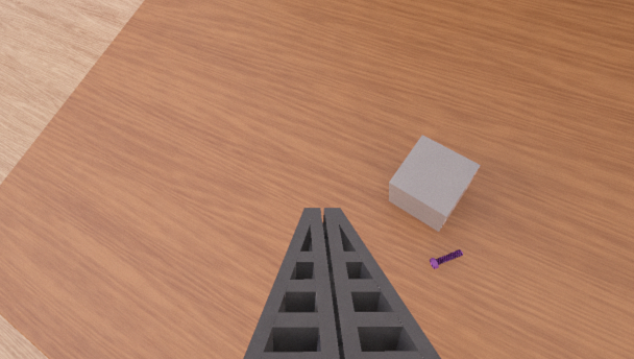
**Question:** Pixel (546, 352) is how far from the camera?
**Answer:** 0.327 m

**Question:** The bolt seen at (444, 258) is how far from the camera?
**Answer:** 0.353 m

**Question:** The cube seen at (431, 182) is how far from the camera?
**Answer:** 0.332 m

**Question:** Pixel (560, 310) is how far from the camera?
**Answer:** 0.335 m

